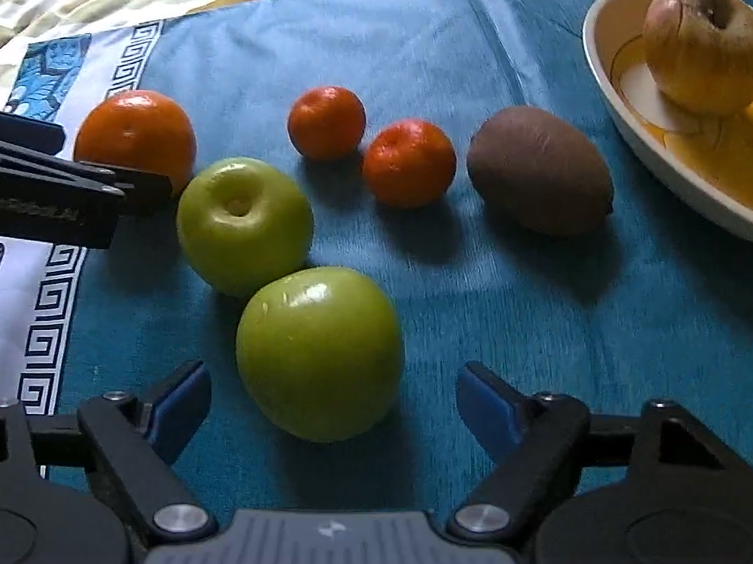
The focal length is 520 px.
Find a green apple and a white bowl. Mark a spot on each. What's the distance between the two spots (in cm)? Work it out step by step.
Green apple: pixel (321, 339), depth: about 14.7 cm
White bowl: pixel (692, 131), depth: about 21.6 cm
Difference in the image plane: about 21.2 cm
Depth difference = 21.6 - 14.7 = 6.9 cm
Distance = sqrt(difference in the image plane^2 + depth difference^2) = sqrt(21.2^2 + 6.9^2) = 22.3 cm
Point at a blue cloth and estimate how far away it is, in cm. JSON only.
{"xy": [661, 305], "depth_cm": 17.6}
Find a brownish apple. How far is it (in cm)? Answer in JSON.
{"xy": [707, 47], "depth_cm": 17.8}
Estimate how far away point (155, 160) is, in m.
0.223
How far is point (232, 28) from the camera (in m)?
0.332
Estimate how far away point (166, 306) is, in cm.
21.8
